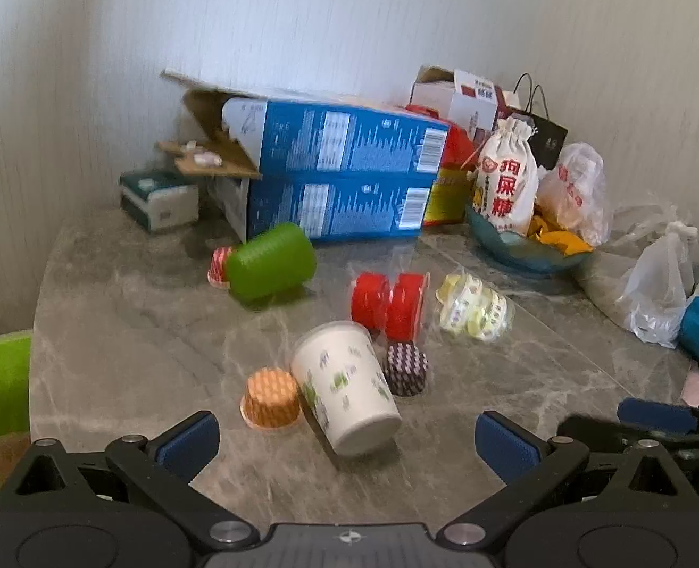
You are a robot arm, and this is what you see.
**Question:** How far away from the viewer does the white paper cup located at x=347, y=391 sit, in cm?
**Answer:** 26.2 cm or so.

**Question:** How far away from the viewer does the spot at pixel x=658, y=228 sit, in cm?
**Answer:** 59.2 cm or so.

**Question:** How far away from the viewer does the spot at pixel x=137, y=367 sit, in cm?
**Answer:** 31.3 cm or so.

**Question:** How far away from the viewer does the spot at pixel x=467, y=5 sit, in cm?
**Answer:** 80.1 cm or so.

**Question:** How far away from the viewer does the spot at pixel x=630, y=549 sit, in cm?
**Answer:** 4.2 cm or so.

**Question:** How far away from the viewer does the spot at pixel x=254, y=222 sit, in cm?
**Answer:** 52.0 cm or so.

